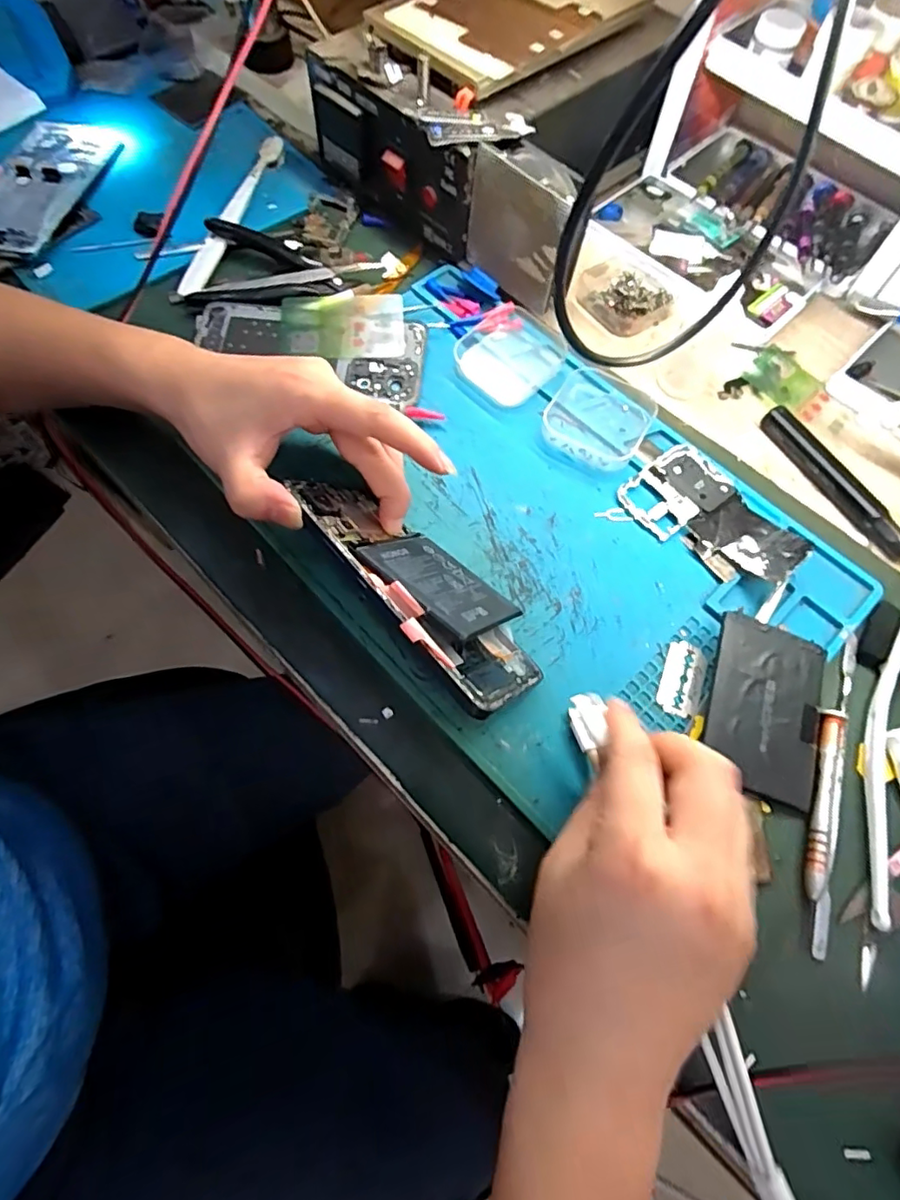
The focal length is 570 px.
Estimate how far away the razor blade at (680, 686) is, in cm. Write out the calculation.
Edge pixels: (691, 644), (673, 717)
True span ≈ 4.2 cm
Apparent span = √((691 - 673)² + (717 - 644)²) = 75 px
Depth = focal length × true span / apparent span = 570 × 4.2 / 75 = 31.9 cm
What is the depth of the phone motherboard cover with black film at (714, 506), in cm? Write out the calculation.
Edge pixels: (643, 467), (785, 582)
True span ≈ 11.2 cm
Apparent span = √((785 - 643)² + (582 - 467)²) = 183 px
Depth = focal length × true span / apparent span = 570 × 11.2 / 183 = 34.9 cm
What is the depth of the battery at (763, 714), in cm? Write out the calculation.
Edge pixels: (781, 629), (752, 795)
True span ≈ 8.9 cm
Apparent span = √((781 - 752)² + (795 - 629)²) = 169 px
Depth = focal length × true span / apparent span = 570 × 8.9 / 169 = 30.0 cm
